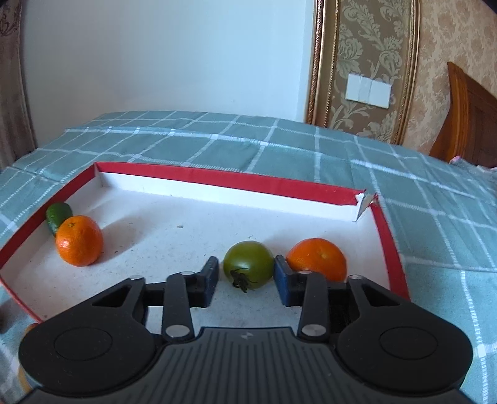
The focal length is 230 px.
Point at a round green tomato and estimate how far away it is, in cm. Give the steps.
Location: (247, 264)
Opposite edges: (228, 280), (269, 249)
Apparent size = √((269 − 228)² + (280 − 249)²) = 51 px
True size ≈ 3.0 cm
Distance = focal length × true size / apparent size = 230 × 3.0 / 51 = 13.5 cm
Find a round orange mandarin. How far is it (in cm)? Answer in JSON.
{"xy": [316, 258], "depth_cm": 14.3}
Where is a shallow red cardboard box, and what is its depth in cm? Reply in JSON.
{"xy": [217, 180], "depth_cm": 23.0}
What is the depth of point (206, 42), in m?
0.620
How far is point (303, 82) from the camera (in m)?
0.678
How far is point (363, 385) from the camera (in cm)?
3.4
